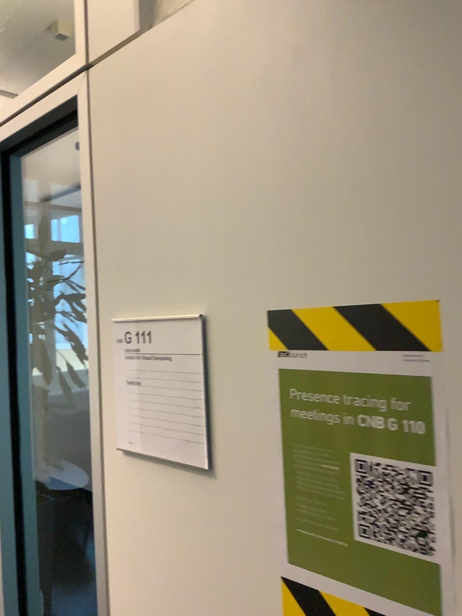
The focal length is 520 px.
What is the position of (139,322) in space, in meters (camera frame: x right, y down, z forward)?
(-0.14, 0.03, 0.81)

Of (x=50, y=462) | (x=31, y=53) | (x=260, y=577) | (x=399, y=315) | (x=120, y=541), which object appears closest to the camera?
(x=399, y=315)

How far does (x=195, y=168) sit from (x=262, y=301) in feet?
0.72

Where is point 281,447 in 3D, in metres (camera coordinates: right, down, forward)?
(0.06, 0.18, 0.62)

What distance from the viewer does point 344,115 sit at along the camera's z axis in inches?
22.0

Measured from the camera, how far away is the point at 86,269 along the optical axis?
93 cm

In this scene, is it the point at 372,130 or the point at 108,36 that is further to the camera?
the point at 108,36

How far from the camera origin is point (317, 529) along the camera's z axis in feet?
1.92

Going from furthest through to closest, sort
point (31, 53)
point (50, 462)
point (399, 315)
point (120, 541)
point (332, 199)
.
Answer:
point (50, 462) → point (31, 53) → point (120, 541) → point (332, 199) → point (399, 315)

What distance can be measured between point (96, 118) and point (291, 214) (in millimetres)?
466

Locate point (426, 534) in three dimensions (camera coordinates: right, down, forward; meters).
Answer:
(0.19, 0.23, 0.50)

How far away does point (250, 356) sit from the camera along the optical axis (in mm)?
655

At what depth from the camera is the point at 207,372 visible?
708 millimetres

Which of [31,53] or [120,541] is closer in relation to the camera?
[120,541]

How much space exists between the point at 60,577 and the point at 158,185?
353 centimetres

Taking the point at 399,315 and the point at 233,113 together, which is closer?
the point at 399,315

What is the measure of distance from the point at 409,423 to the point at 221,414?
10.4 inches

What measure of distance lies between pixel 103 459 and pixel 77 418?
2028 millimetres

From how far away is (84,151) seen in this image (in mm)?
938

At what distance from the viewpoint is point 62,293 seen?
9.41 ft

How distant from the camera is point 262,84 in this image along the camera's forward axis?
634 millimetres

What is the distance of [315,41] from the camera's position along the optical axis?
0.58 meters

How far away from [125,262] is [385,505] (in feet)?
1.72
